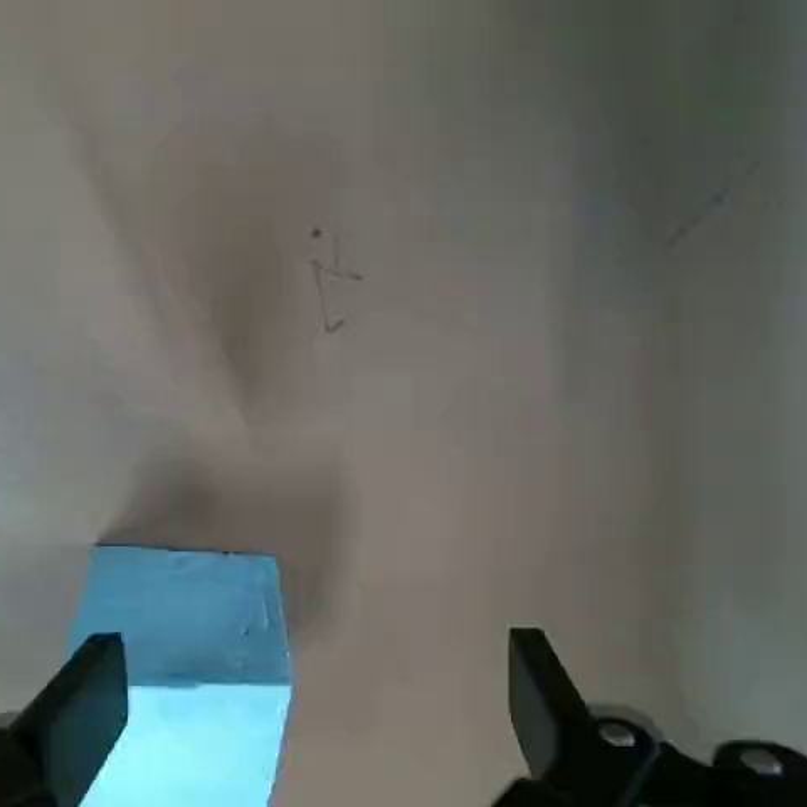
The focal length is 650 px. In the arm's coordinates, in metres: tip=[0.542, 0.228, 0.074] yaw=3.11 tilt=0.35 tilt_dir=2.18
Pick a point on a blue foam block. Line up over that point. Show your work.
Blue foam block: pixel (197, 614)
Where the gripper would land: (288, 489)
Gap right in the image ≈ -0.031 m
Gap up in the image ≈ -0.020 m
Image right, in the arm's axes = (cos(yaw), sin(yaw)) = (cos(3.11), sin(3.11)) = (-1.000, 0.032)
Image up, in the arm's axes = (-sin(yaw), cos(yaw)) = (-0.032, -1.000)
Move = gap right * image right + gap up * image up = -0.031 * (-1.000, 0.032) + (-0.020) * (-0.032, -1.000) = (0.032, 0.019) m
Target = tip + move = (0.542, 0.228) + (0.032, 0.019) = (0.574, 0.247) m
Distance to move = sqrt(0.032^2 + 0.019^2) = 0.037 m
Lined up already (within 0.02 m)? 0.037 >= 0.02, so no
